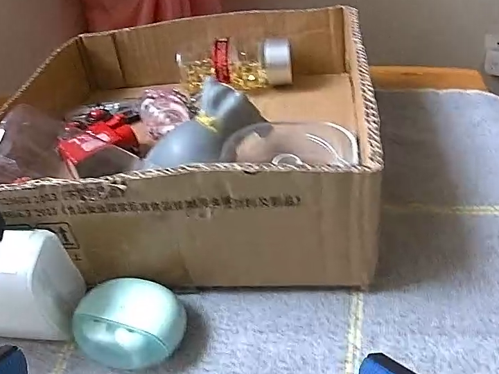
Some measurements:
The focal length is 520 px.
Does the teal case at (129,324) appear somewhere other than right of the photo's centre? yes
Should someone behind the camera, looking the same way, grab the teal case at (129,324) with their left or right hand to avoid reaching across their body? left
